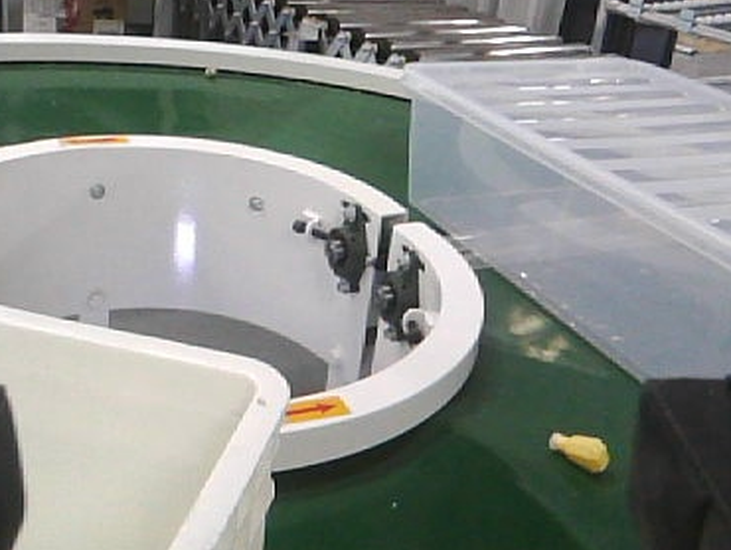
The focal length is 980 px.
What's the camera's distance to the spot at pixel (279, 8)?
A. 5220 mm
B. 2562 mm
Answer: B. 2562 mm
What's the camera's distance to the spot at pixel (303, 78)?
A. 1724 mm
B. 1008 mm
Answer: A. 1724 mm
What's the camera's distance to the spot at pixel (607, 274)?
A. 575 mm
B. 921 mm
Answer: B. 921 mm
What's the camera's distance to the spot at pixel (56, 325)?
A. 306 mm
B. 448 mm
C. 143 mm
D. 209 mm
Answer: B. 448 mm
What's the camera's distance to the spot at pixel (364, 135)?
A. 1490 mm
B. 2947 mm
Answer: A. 1490 mm
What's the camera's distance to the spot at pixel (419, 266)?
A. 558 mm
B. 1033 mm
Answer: B. 1033 mm
